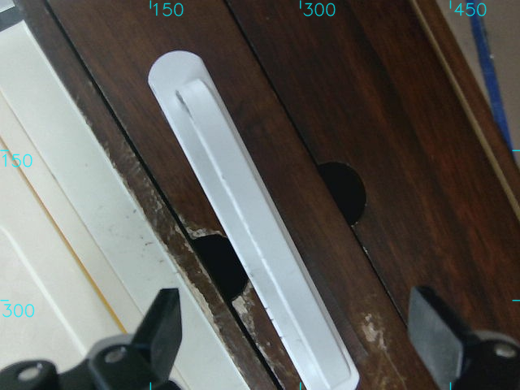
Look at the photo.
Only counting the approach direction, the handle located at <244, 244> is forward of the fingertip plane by 3 cm.
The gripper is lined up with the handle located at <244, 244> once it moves 2 cm left and 1 cm up.
